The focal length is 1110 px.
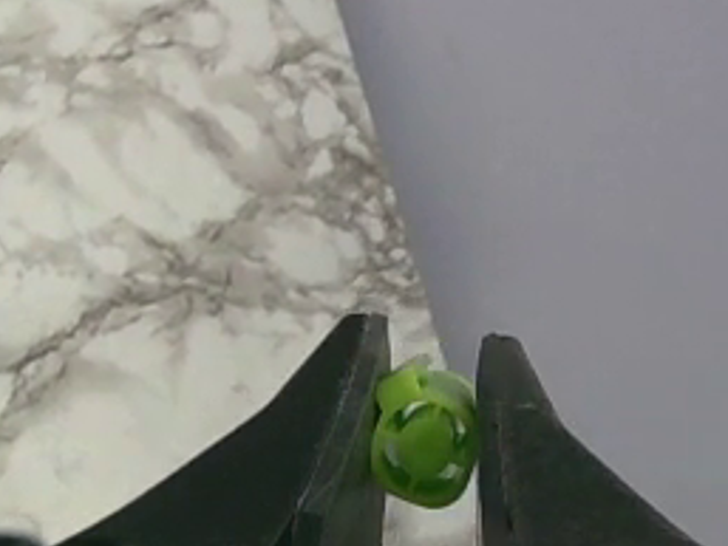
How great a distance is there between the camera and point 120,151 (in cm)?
66.8

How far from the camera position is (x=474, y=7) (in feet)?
2.917

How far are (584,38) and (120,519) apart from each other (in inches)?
31.74

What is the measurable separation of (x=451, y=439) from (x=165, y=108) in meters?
0.608

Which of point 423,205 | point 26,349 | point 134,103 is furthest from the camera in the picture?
point 423,205

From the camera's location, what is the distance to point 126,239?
0.652m

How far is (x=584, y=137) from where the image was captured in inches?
33.66

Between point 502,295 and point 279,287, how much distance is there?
22.8 cm

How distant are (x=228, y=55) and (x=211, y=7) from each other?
3.5 cm

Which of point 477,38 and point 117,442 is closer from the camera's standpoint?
point 117,442

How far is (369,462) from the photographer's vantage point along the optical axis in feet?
0.405

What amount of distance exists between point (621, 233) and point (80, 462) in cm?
45.1

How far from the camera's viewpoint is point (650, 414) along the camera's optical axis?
2.811ft

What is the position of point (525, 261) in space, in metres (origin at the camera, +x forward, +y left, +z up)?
(0.895, -0.132, 0.009)

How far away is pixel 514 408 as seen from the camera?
109 mm

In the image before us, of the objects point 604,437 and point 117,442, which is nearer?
point 117,442

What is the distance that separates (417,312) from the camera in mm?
895

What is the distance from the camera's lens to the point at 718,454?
832 millimetres

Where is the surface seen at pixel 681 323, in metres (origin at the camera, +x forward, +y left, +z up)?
(0.833, -0.243, -0.039)

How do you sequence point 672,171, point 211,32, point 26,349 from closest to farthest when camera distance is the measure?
1. point 26,349
2. point 211,32
3. point 672,171

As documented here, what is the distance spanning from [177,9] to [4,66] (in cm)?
16.3

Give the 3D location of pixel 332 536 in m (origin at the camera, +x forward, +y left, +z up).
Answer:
(0.093, 0.002, -0.022)

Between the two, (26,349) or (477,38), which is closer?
(26,349)
